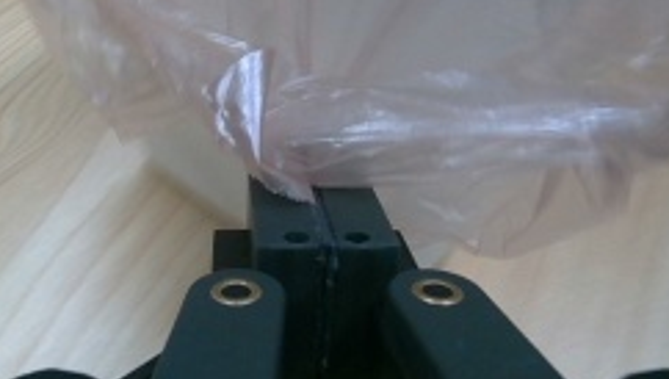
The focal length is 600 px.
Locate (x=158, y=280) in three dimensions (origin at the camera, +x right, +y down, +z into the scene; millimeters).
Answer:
(-48, 25, 157)

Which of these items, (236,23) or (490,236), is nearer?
(236,23)

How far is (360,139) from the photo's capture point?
0.128m

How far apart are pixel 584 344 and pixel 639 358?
0.043 ft

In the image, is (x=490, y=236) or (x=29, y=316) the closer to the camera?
(x=29, y=316)

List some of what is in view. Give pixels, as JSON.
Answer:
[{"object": "pink bag", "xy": [438, 67]}]

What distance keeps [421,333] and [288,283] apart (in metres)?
0.023

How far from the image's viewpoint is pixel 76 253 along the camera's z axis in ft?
0.524

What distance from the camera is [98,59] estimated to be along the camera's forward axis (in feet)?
0.512

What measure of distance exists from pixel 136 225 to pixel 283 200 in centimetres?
7.9

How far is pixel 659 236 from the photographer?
18.7 centimetres

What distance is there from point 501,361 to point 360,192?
0.177ft

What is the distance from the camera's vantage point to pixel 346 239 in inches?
3.66

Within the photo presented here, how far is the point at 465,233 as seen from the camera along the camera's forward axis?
170 mm

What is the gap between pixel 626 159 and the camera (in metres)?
0.194

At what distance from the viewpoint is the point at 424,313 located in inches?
2.98

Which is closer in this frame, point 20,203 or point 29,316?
point 29,316

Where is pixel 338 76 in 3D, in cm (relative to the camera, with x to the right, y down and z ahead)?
(0.1, -2.8, 14.9)
